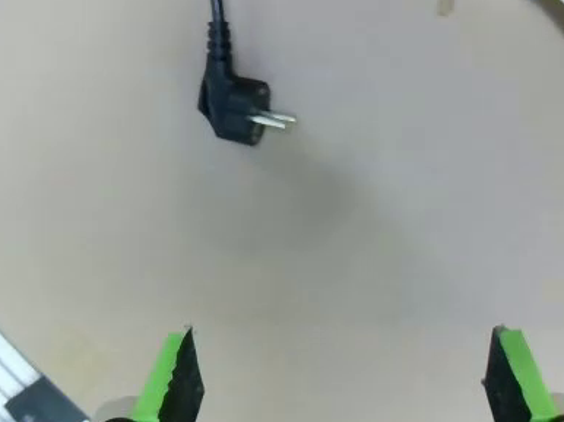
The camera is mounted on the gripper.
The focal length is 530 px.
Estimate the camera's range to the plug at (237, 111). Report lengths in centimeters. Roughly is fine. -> 28
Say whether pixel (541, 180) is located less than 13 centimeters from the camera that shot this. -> no
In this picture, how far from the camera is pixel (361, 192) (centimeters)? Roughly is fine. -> 31
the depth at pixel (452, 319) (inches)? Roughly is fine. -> 13
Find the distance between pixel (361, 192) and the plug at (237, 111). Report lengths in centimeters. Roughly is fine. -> 9
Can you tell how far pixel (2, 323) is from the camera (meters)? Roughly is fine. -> 0.33
